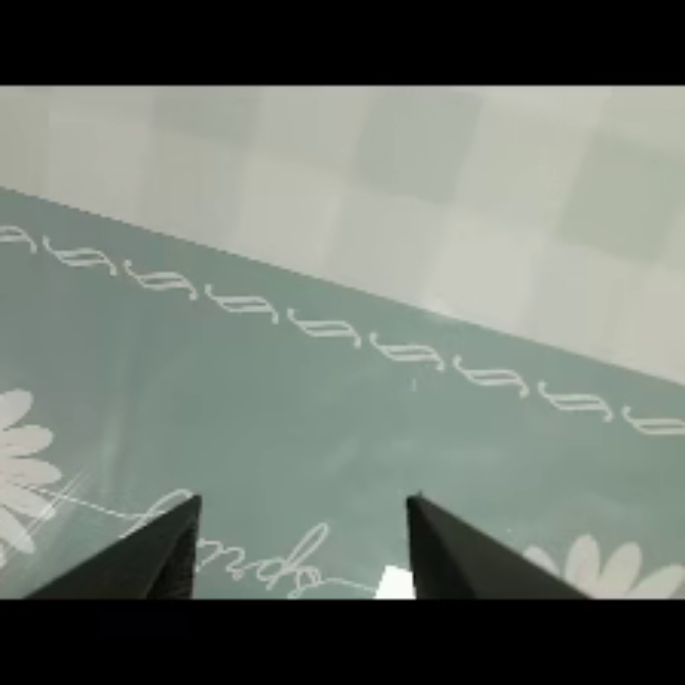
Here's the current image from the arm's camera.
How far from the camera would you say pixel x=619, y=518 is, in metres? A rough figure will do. ~0.30 m
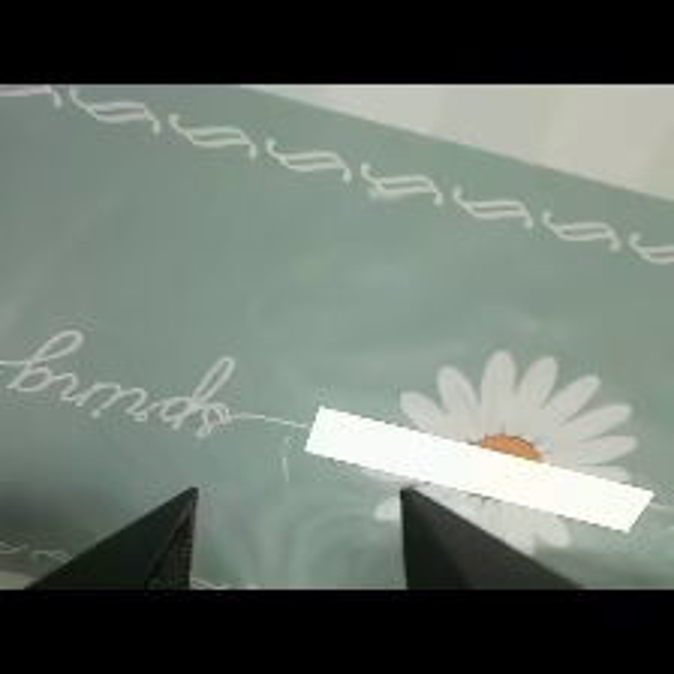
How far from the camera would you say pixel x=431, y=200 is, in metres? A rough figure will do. ~0.26 m
